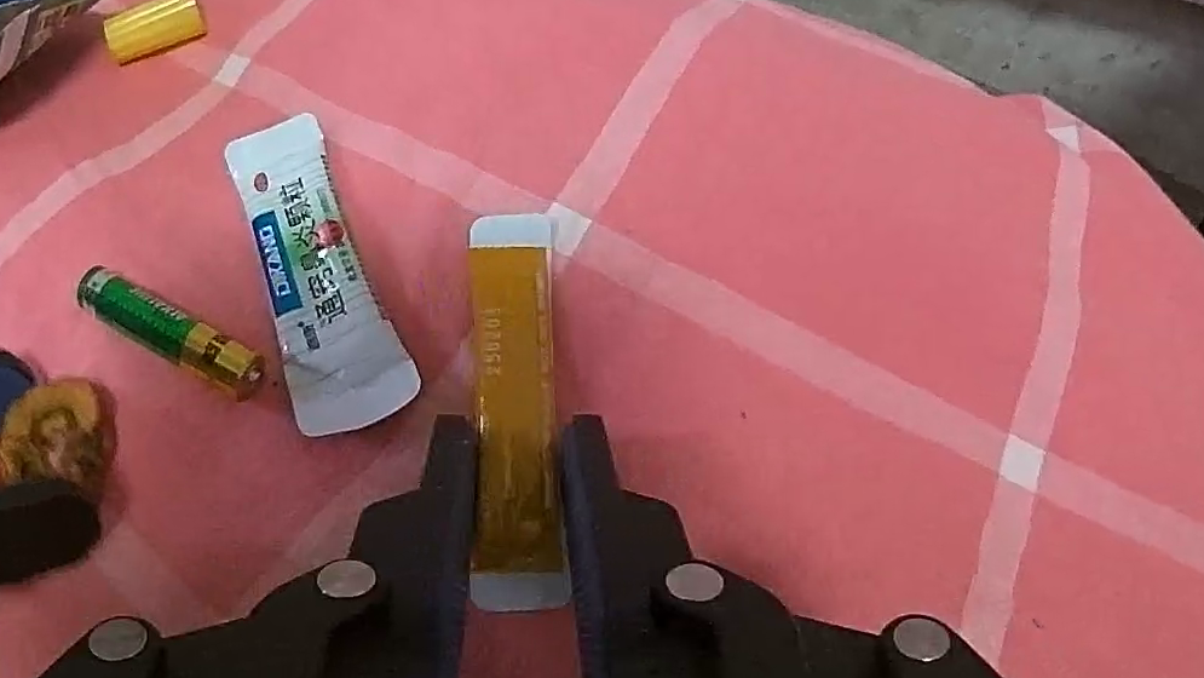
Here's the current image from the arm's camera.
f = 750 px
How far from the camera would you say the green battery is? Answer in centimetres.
12.6
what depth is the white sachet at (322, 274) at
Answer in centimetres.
14.1
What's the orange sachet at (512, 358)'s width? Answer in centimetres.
1.3
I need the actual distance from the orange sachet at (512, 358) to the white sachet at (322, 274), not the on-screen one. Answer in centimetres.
4.3
